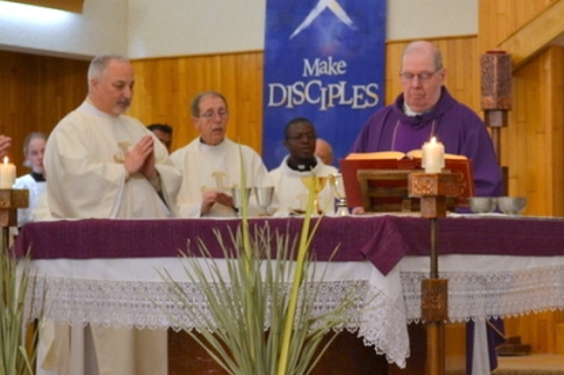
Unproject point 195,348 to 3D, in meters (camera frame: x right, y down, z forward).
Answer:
(-0.32, 0.60, 5.85)

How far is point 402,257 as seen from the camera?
16.9ft

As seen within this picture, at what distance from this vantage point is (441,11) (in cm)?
1179

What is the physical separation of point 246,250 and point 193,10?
834 centimetres

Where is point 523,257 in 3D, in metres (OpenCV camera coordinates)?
(0.89, 0.26, 5.74)

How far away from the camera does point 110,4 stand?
43.4 ft

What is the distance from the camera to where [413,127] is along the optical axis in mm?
6819

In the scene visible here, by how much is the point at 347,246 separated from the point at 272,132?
7326 mm

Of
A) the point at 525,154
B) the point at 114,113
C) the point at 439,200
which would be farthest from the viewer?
the point at 525,154

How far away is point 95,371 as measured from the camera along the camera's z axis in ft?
22.9

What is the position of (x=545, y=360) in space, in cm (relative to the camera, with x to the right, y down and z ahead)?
(151, 99, 895)

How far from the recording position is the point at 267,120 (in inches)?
493

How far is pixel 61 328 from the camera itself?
23.4ft

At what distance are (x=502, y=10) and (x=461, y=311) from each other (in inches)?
199

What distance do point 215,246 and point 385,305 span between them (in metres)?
0.69

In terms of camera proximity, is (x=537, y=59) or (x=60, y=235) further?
(x=537, y=59)

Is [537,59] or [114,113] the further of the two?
[537,59]

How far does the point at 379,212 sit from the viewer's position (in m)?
5.52

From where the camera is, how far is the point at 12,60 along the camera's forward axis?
1327cm

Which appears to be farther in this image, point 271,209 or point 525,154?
point 525,154

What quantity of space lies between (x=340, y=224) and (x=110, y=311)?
1.00 meters

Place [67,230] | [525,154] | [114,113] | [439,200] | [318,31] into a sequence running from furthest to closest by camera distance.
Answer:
1. [318,31]
2. [525,154]
3. [114,113]
4. [67,230]
5. [439,200]

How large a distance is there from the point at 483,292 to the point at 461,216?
281 mm
